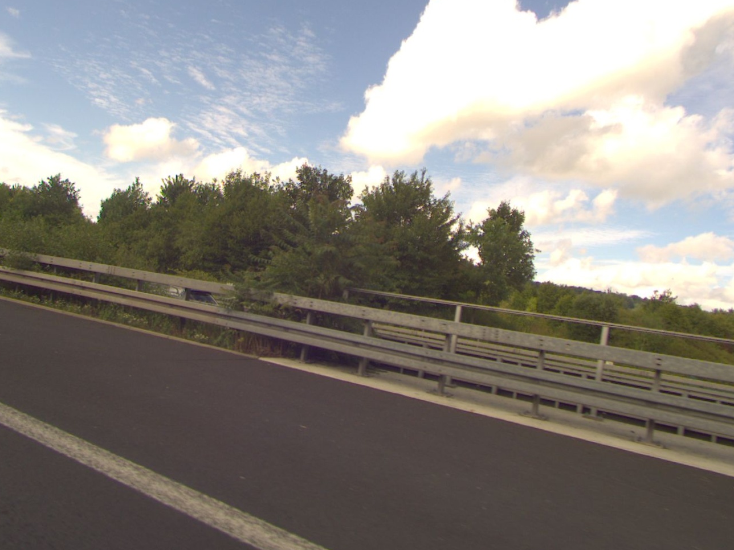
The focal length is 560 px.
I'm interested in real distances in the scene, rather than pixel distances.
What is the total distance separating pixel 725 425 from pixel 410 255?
2834 centimetres

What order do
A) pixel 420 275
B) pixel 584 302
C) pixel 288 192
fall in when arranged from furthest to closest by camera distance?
pixel 584 302
pixel 288 192
pixel 420 275

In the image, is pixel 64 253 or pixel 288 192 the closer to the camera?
pixel 64 253

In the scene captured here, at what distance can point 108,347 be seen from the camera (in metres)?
8.28

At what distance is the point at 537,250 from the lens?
133ft

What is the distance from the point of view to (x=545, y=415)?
306 inches

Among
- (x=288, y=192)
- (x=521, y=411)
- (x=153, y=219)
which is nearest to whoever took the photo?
(x=521, y=411)

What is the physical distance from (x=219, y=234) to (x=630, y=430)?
32887 millimetres

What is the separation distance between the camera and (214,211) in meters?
38.7

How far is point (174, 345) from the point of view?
937 centimetres

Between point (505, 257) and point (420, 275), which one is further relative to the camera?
point (505, 257)

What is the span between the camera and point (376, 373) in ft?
30.9

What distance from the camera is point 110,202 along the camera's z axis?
5395 centimetres

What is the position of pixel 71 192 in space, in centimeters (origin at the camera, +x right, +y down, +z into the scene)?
(-2946, -797, 5355)

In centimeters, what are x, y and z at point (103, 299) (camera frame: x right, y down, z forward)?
(-545, 48, 1117)

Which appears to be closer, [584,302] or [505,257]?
[505,257]

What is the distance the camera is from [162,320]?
35.2 ft

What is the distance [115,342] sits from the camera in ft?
28.8

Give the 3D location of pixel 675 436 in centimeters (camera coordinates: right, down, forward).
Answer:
(406, 206, 788)

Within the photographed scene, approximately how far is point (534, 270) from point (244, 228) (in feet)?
77.5

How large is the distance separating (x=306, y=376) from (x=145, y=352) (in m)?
2.53

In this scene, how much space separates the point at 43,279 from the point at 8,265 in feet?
3.24

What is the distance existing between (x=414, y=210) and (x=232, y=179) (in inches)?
706
